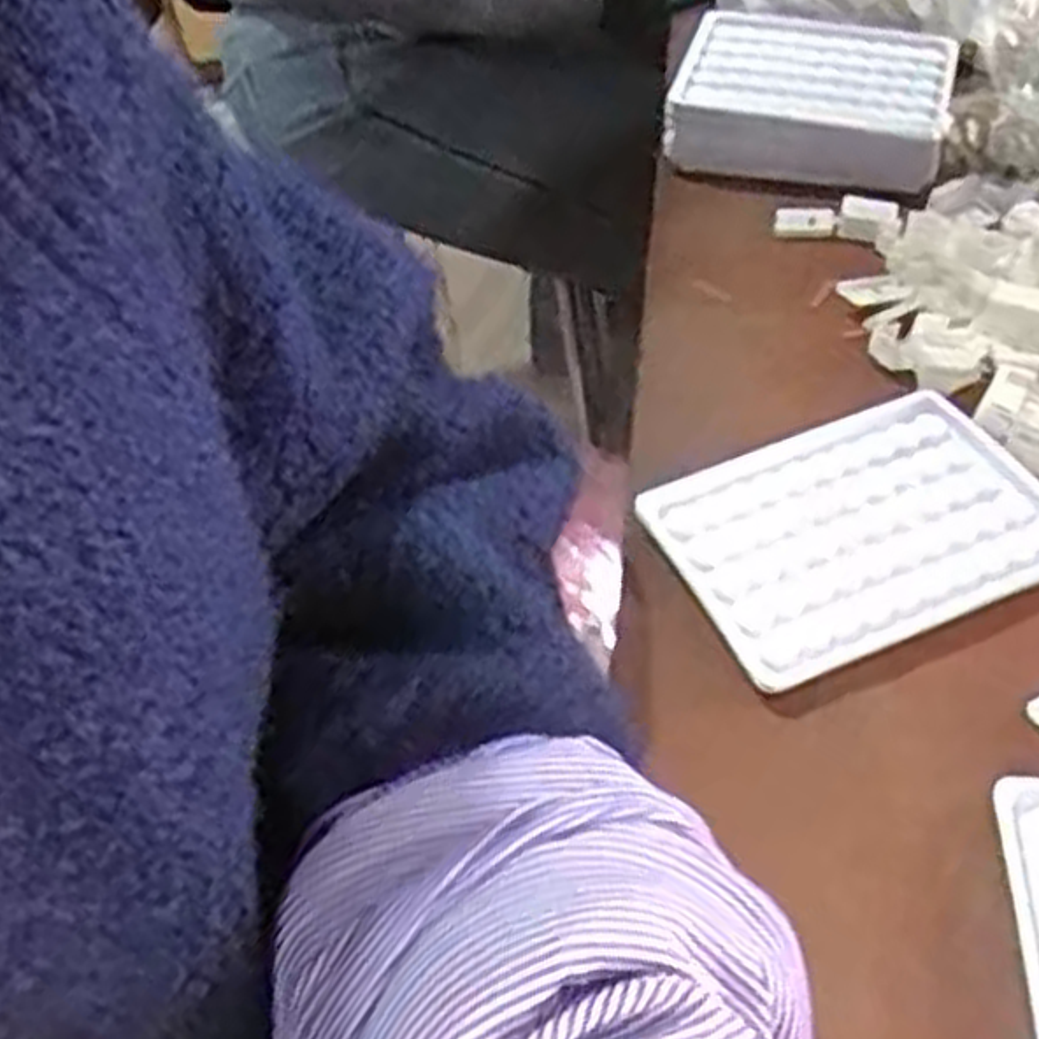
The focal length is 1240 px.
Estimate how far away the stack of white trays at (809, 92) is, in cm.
63.7
